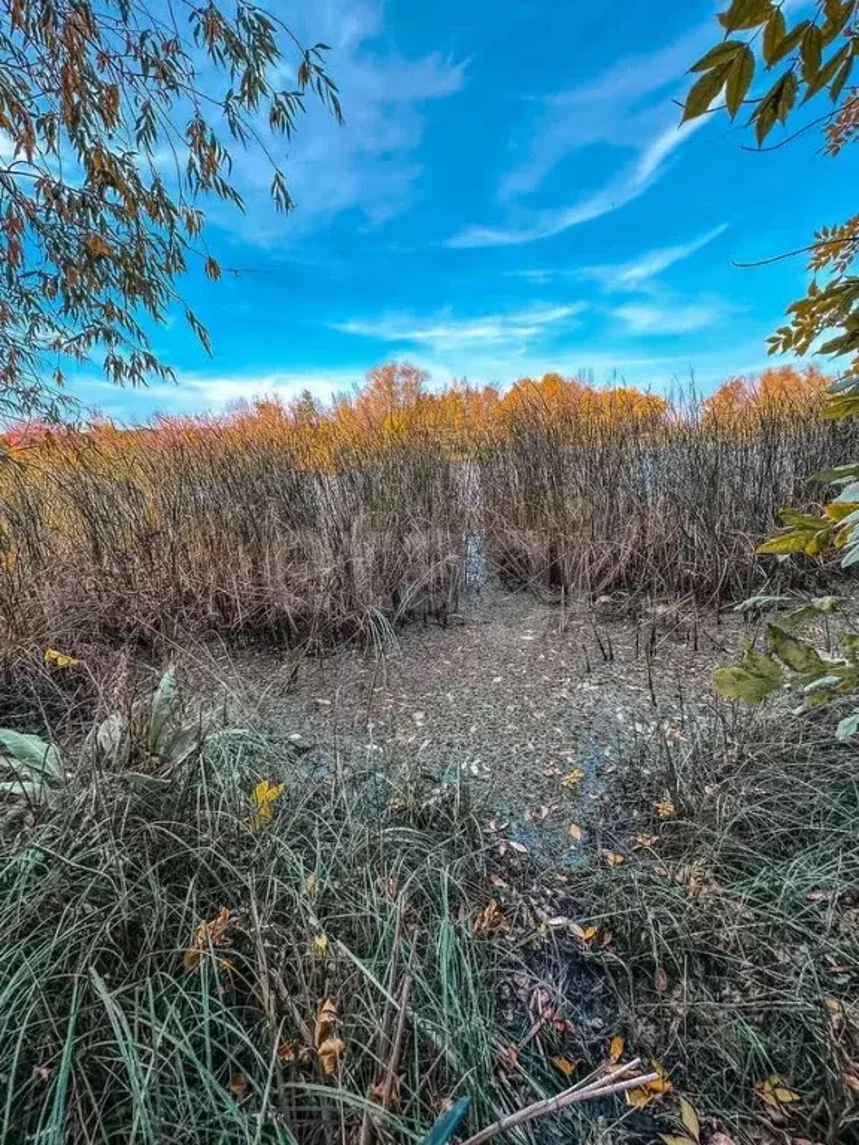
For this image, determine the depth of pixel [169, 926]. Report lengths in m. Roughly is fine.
Somewhere near 1.4 meters.
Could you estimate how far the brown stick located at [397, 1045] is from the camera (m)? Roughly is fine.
1.0 meters.
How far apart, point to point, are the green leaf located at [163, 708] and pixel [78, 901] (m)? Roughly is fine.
They're about 0.6 meters apart.
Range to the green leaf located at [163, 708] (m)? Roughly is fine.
About 1.8 meters from the camera.
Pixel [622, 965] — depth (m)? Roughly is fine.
Roughly 1.5 meters.
